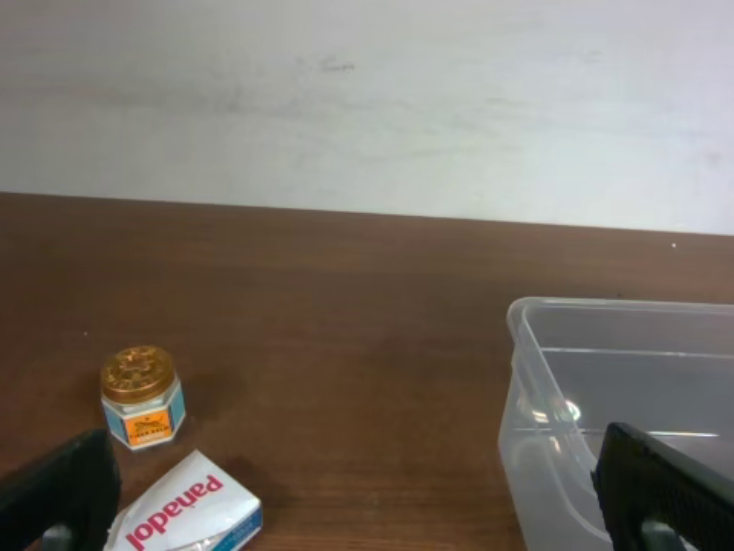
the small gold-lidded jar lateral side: Left
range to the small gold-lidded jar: 27.3 centimetres
